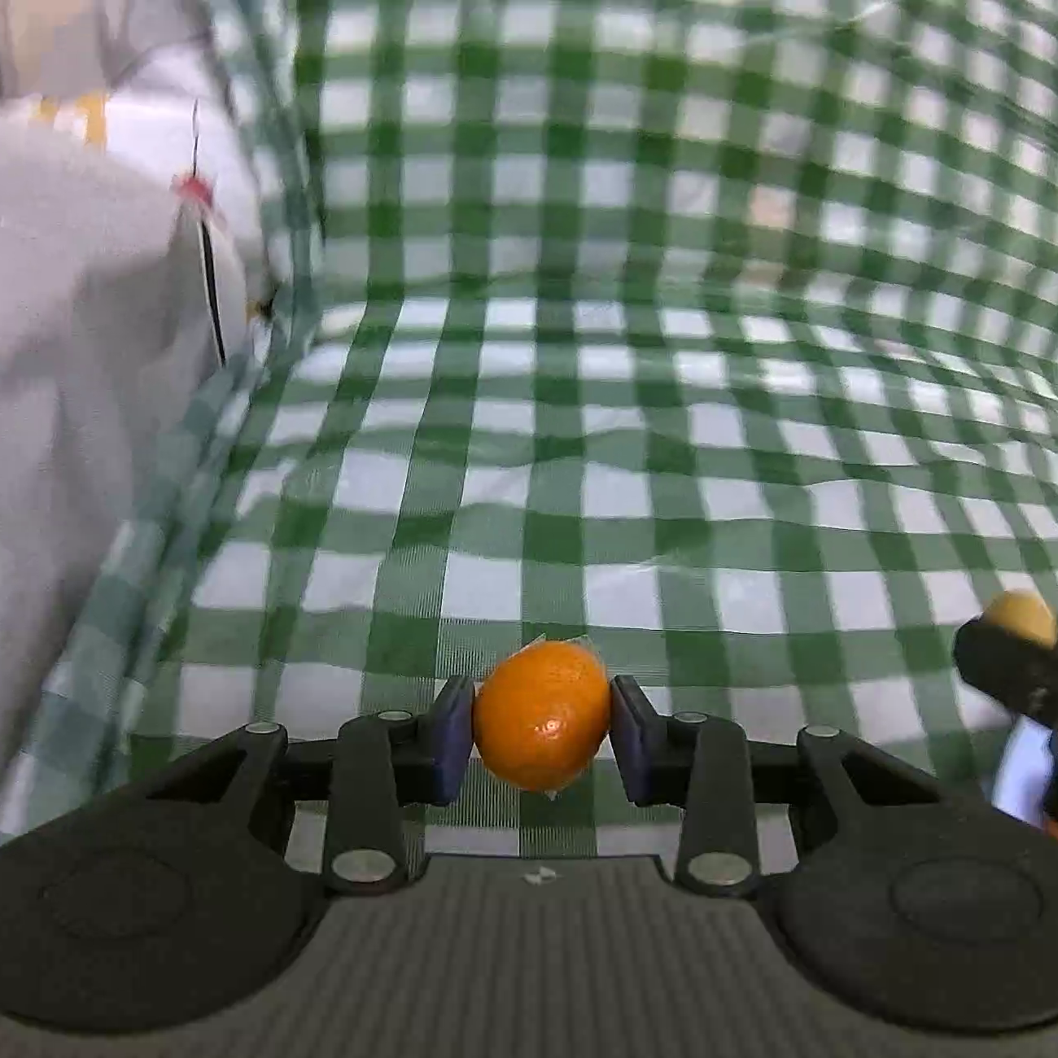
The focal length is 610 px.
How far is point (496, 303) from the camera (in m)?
0.414
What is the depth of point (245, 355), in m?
0.337
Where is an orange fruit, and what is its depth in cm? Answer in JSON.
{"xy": [541, 714], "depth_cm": 12.9}
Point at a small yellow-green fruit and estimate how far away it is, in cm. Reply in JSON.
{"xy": [1025, 615], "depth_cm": 12.7}
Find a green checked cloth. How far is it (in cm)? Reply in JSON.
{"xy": [722, 343], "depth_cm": 39.5}
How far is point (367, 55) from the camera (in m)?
0.291
